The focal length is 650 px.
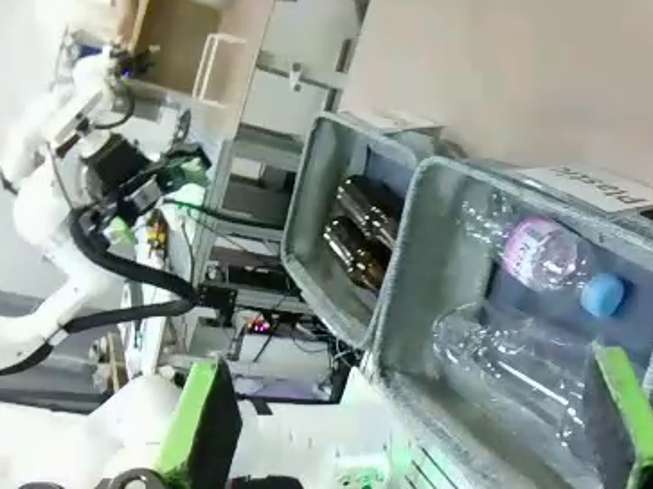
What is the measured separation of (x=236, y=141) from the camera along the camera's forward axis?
2303 mm

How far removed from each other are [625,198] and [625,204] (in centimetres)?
1.4

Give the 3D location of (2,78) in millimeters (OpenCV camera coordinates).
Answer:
(-2137, -1041, 3831)

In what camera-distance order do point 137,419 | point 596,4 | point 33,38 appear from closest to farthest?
point 596,4, point 137,419, point 33,38

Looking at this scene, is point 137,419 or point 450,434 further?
point 137,419

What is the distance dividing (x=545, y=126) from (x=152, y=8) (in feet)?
7.15

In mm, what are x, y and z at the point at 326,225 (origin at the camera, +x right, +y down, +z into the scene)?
(0, -26, 922)

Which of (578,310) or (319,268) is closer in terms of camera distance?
(578,310)

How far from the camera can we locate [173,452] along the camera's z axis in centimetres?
12.0

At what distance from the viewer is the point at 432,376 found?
0.63 m

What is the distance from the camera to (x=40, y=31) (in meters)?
3.86

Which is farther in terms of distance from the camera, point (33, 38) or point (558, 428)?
point (33, 38)

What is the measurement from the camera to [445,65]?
73.5cm

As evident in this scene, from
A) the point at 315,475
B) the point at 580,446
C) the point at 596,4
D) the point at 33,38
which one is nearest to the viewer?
the point at 580,446

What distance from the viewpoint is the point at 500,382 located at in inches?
22.43

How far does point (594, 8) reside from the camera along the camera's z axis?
51.9 centimetres

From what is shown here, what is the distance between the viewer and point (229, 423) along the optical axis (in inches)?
5.78

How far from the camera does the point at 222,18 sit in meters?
2.49

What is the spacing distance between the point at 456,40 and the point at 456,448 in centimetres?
45.9

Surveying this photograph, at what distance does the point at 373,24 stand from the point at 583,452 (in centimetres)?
69.1

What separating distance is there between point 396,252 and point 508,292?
0.11 metres

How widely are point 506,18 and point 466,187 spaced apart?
0.655ft

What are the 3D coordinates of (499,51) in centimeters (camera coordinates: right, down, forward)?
(17.8, -20.1, 64.3)
